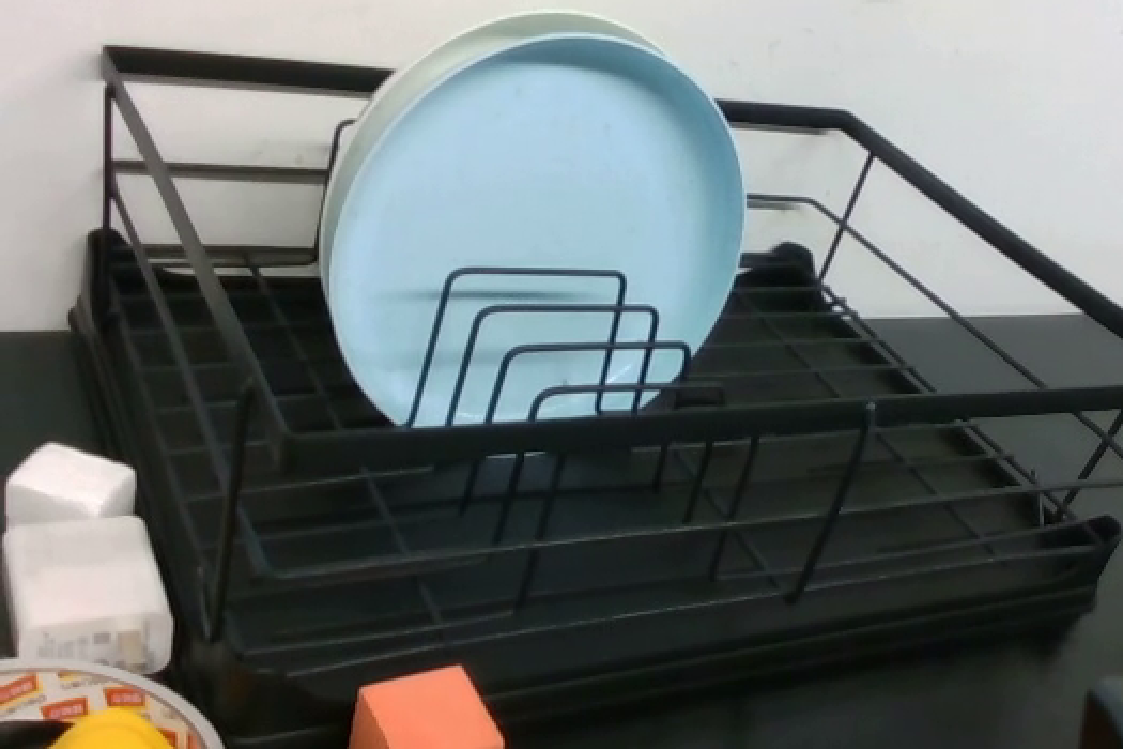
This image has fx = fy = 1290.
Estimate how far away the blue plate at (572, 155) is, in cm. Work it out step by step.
Real span ≈ 19.0 cm
Edge pixels: (335, 240), (743, 215)
Span in pixels = √((743 - 335)² + (240 - 215)²) = 409 px
Depth = focal length × real span / span in pixels = 1290 × 19.0 / 409 = 59.9 cm
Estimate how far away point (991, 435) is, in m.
0.776
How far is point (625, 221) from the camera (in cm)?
59.9
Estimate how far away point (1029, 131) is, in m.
0.867
